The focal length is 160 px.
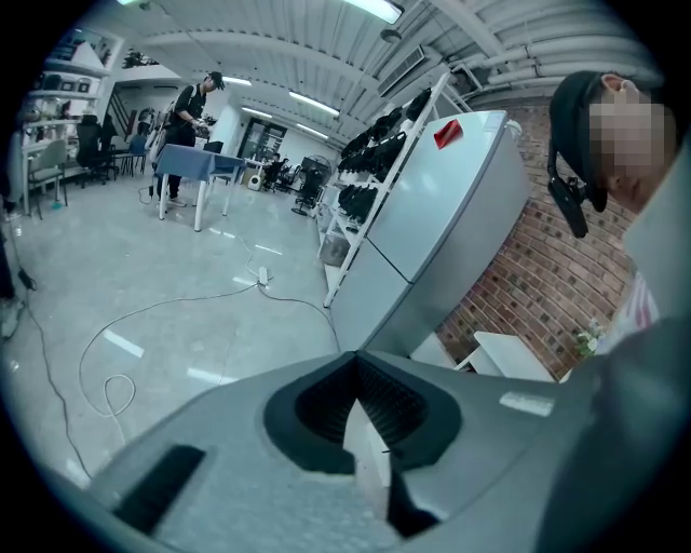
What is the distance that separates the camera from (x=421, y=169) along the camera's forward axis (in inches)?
28.51

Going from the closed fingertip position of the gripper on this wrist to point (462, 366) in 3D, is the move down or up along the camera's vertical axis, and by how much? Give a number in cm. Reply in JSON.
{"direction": "down", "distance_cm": 24.5}

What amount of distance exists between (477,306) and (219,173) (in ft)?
8.381

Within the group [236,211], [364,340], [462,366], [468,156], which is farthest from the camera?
[236,211]

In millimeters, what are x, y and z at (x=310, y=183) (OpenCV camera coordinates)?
(-1115, -2445, 4033)

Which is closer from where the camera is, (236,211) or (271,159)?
(236,211)

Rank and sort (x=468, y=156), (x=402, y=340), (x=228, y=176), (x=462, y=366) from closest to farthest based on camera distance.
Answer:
(x=462, y=366)
(x=468, y=156)
(x=402, y=340)
(x=228, y=176)

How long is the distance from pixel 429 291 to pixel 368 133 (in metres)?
1.959

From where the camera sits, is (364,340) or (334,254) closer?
(364,340)

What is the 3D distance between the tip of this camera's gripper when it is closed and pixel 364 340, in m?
0.781

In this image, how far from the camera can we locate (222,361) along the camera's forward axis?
2.025 feet

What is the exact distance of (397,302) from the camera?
2.358ft

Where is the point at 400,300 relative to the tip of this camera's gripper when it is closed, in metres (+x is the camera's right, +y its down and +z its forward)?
(0.212, 0.074, 0.606)

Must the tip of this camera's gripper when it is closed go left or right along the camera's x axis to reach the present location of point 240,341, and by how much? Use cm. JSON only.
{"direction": "left", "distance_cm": 61.3}

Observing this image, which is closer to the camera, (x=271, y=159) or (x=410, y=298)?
(x=410, y=298)

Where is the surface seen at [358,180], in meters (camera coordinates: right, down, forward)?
(0.083, -1.020, 1.664)

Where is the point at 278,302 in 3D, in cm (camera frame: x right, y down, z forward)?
(-53.7, 22.1, 112.1)

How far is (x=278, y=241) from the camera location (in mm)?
1933

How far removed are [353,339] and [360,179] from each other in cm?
160.3

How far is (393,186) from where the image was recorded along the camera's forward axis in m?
0.938

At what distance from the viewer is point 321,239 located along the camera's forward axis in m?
2.315

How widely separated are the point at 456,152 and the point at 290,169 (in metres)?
5.173

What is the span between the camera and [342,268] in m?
1.206

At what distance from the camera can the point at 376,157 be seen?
1042 millimetres

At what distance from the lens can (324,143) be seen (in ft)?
13.476

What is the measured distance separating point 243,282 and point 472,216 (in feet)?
4.795

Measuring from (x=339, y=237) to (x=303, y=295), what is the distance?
2.352ft
